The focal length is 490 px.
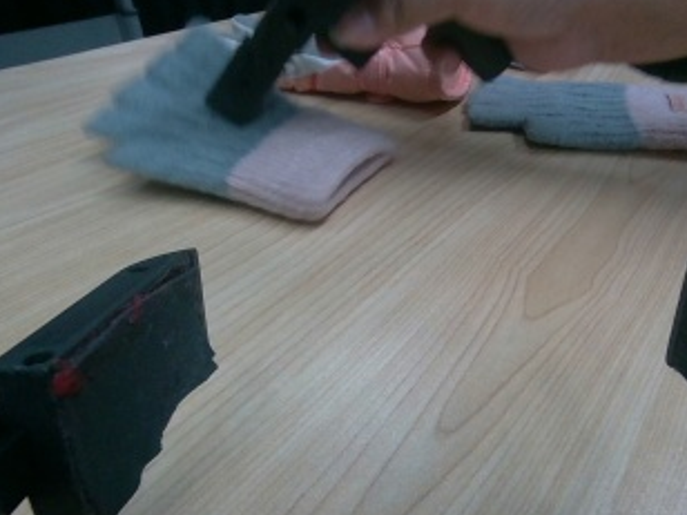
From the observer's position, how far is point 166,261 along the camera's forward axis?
8.7cm

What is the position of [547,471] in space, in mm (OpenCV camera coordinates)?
(56, 59, 128)

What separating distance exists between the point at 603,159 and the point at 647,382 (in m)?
0.163

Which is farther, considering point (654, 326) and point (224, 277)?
point (224, 277)

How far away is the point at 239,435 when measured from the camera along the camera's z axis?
0.145 meters

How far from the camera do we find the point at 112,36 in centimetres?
157.7

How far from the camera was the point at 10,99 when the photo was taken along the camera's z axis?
1.237 ft

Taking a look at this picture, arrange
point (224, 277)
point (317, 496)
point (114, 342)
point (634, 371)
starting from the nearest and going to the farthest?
point (114, 342) < point (317, 496) < point (634, 371) < point (224, 277)

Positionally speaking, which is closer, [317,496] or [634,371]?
[317,496]

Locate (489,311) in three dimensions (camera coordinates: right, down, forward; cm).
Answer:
(5.5, 2.0, 17.7)

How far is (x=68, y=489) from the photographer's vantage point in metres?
0.064

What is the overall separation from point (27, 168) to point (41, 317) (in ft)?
0.450

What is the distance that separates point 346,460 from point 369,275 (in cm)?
8.0

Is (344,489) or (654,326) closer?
(344,489)

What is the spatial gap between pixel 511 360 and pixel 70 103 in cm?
35.5

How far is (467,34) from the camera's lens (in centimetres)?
22.3

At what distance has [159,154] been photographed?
0.833ft

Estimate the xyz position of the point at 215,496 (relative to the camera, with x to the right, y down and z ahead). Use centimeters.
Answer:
(-3.3, 6.3, 13.1)

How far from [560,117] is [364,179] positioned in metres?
0.132

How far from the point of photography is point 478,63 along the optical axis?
0.234 meters

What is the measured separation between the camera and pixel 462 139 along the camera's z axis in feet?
0.968

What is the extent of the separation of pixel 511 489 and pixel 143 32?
5.923 ft

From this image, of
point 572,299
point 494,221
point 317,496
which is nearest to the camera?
point 317,496
